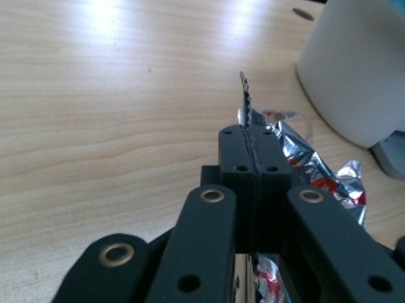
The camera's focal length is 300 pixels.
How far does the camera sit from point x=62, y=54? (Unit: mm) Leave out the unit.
266
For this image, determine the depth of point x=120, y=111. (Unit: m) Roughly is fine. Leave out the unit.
0.24
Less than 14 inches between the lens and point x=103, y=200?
Yes
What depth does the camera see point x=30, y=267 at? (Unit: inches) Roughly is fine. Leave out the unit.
6
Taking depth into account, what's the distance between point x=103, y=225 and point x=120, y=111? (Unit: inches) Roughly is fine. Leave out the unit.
4
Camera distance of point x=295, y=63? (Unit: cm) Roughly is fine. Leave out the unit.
39
